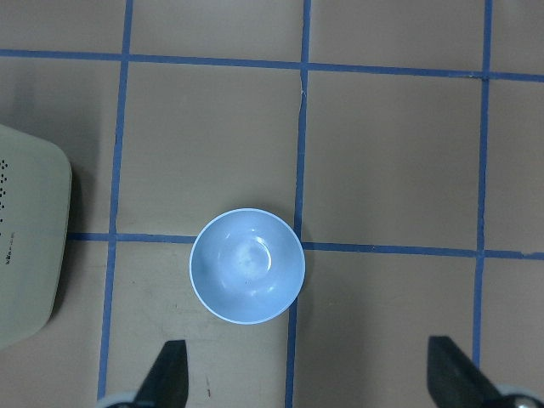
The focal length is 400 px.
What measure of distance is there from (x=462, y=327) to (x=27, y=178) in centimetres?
54.0

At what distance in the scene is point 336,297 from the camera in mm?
514

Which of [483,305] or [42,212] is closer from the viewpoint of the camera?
[42,212]

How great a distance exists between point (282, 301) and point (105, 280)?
229 mm

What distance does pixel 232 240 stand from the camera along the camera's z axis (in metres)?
0.502

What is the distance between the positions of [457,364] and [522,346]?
0.490 meters

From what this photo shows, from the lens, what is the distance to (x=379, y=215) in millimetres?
513

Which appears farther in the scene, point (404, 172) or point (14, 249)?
point (404, 172)

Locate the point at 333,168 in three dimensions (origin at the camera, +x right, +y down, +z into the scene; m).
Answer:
(0.070, -0.044, 0.513)

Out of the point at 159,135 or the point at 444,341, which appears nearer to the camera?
the point at 444,341

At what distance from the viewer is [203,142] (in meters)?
0.511

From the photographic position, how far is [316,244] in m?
0.515

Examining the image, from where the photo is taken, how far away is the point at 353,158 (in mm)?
512

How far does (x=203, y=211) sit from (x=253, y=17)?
257 mm

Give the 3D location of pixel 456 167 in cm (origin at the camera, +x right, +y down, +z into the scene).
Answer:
(22.9, -4.5, 51.3)

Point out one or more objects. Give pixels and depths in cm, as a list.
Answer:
- blue bowl [247,265]: 50.5 cm

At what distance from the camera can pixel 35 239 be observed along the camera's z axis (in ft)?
1.434

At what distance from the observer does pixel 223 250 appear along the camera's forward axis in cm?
50.1
